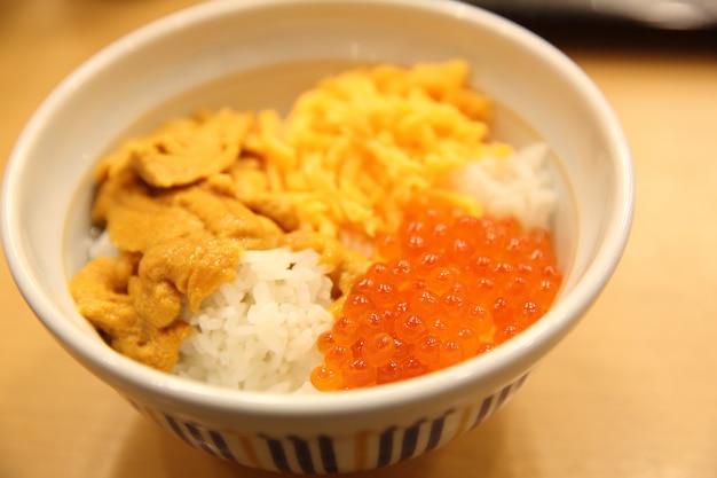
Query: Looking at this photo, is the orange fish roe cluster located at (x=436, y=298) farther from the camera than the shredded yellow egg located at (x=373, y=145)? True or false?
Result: False
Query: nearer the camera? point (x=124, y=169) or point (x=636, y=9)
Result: Going with point (x=124, y=169).
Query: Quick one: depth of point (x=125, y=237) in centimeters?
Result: About 23.0 cm.
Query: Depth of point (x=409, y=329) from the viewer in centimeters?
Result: I'd say 20.4 cm.
